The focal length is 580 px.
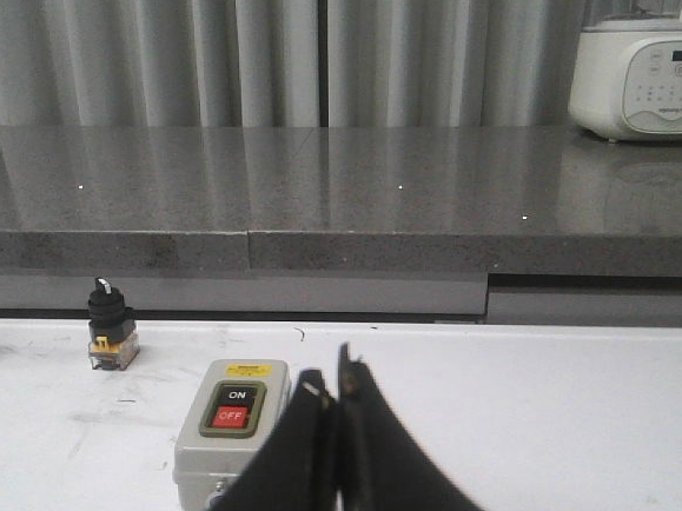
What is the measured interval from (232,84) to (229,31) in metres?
0.095

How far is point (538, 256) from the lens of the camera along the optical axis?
519 millimetres

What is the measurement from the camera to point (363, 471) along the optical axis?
0.252 ft

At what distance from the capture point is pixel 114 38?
1106 millimetres

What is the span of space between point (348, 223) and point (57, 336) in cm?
29.2

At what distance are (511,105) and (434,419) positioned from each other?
0.849 m

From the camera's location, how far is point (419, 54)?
107.7 cm

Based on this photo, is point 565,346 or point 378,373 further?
point 565,346

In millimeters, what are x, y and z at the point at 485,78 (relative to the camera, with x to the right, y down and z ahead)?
(272, -333, 1102)

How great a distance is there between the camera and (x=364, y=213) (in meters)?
0.575

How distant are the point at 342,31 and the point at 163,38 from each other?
33.3 centimetres

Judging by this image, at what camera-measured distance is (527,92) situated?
1.091 m

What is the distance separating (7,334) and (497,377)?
445 millimetres

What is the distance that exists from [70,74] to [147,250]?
2.518ft

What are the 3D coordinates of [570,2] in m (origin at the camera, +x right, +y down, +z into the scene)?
(0.412, -0.454, 1.060)

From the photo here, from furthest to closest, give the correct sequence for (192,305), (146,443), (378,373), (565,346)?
(192,305)
(565,346)
(378,373)
(146,443)

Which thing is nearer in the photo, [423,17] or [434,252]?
[434,252]

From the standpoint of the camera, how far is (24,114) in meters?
1.136

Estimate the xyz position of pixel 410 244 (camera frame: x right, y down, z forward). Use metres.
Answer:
(0.062, -0.010, 0.522)

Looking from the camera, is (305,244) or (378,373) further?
(305,244)

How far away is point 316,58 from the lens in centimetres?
107.1

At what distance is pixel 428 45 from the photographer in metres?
1.077

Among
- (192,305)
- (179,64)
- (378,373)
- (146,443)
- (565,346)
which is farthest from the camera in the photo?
(179,64)
